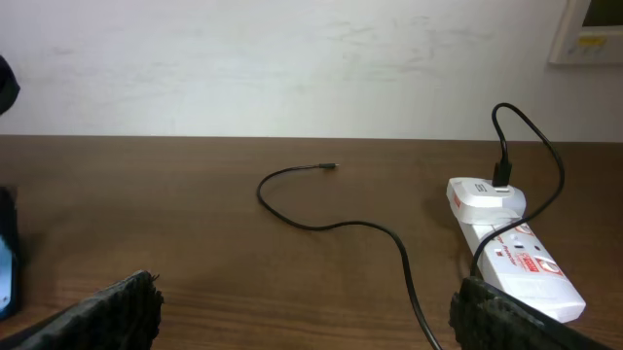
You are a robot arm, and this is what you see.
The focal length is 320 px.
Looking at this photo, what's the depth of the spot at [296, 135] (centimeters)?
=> 63.4 cm
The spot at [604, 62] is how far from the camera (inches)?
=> 19.8 in
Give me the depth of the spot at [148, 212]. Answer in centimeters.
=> 42.7 cm
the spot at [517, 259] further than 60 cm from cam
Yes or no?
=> No
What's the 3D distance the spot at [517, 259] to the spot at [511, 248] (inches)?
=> 0.6 in
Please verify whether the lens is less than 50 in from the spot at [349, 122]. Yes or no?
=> Yes
